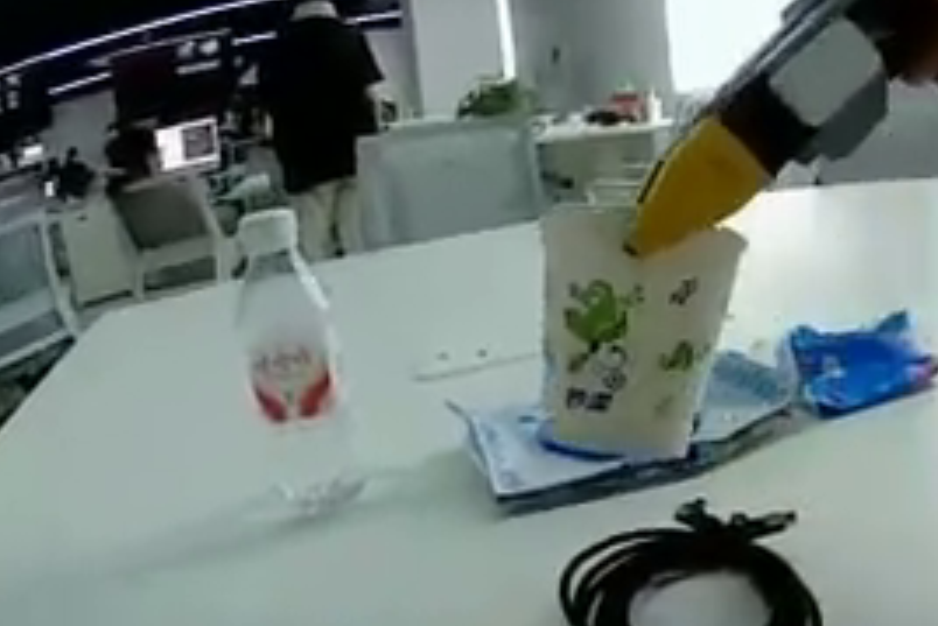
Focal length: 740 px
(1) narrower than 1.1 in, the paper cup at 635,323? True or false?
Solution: False
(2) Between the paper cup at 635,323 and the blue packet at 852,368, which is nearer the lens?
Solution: Pretty sure it's the paper cup.
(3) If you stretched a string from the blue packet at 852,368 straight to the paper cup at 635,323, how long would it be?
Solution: Straight line: 33.6 cm.
